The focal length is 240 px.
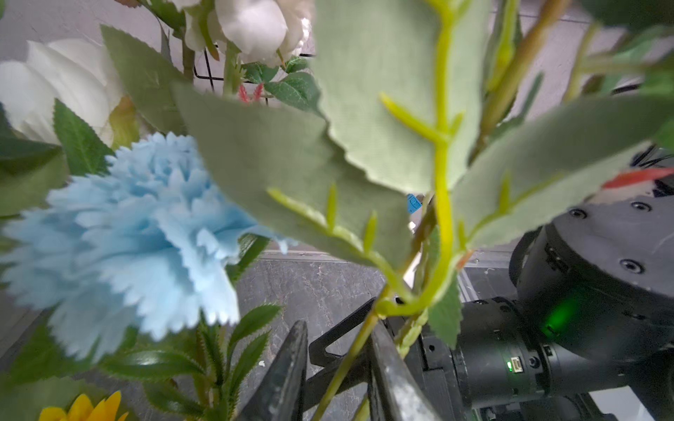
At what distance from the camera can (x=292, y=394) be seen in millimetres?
66

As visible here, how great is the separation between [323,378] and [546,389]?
4.84 inches

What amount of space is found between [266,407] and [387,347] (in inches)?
1.51

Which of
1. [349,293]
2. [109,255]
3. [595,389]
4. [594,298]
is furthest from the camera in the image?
[349,293]

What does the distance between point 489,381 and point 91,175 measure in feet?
0.66

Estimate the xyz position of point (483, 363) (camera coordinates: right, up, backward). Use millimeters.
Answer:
(84, -87, -135)

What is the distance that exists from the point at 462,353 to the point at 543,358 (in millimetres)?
39

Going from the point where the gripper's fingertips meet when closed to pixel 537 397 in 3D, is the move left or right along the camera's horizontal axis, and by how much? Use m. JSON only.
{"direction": "right", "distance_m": 0.112}

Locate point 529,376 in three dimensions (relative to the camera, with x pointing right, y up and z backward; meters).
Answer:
(0.107, -0.090, -0.130)

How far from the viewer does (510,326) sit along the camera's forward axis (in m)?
0.14

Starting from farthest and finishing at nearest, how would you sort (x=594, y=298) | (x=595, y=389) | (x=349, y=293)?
(x=349, y=293), (x=595, y=389), (x=594, y=298)

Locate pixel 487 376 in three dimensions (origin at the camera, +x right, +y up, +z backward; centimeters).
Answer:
(8.5, -9.3, -13.3)

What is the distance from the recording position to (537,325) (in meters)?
0.13

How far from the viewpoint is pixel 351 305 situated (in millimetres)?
458

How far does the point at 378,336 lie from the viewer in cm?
8.1

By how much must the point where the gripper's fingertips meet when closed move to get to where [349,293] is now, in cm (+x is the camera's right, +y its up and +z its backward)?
(2.6, -12.4, -38.2)

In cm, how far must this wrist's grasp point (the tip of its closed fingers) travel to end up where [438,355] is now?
8.1

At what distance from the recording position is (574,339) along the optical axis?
0.12 meters

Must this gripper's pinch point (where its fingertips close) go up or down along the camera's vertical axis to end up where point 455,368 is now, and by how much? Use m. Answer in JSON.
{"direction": "down", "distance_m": 0.040}

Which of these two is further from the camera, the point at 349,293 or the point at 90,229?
the point at 349,293

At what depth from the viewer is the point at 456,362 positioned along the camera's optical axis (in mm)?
137

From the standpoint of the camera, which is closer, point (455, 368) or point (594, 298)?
point (594, 298)

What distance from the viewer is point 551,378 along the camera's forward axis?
0.412 feet

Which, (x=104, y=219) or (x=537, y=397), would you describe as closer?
(x=104, y=219)

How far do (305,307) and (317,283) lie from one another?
5.3cm

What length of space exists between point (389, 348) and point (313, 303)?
0.41 m

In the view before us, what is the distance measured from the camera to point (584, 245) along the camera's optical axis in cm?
10.3
